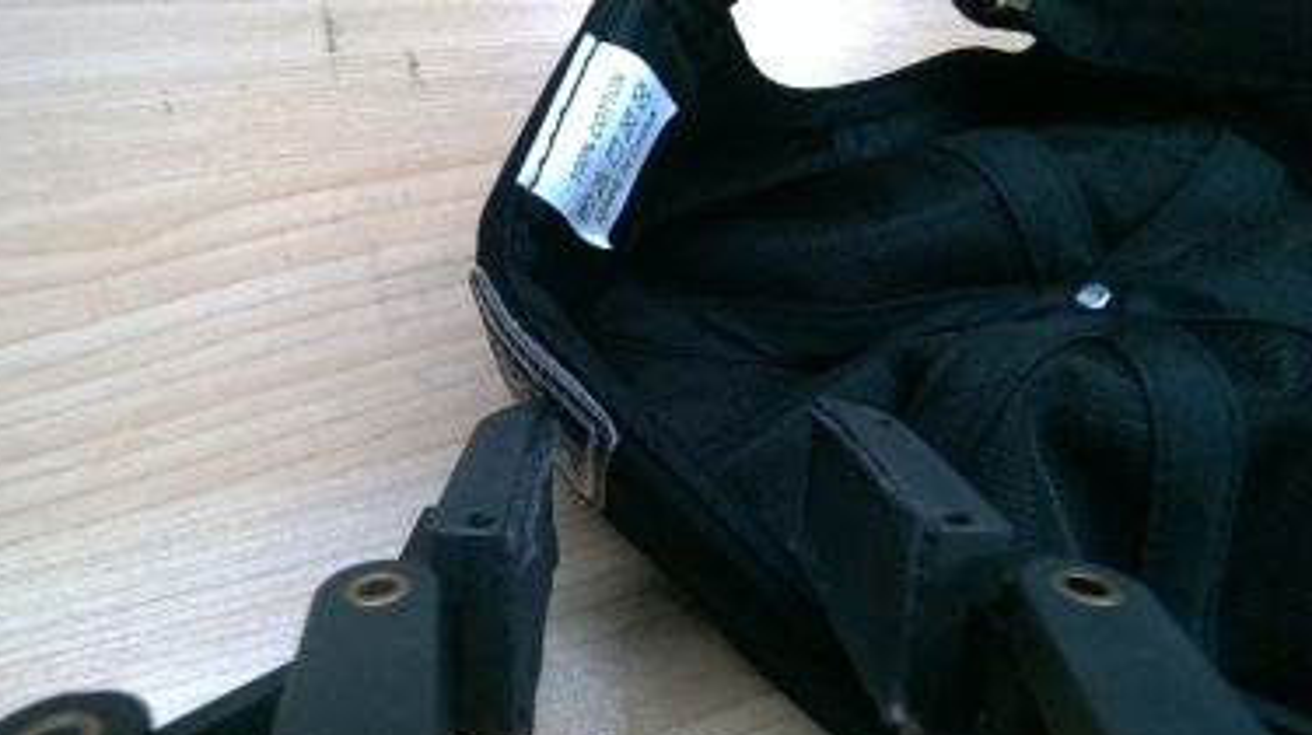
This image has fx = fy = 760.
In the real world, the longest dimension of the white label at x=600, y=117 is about 2.6 cm.
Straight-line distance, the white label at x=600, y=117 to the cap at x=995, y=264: 9.1 cm.
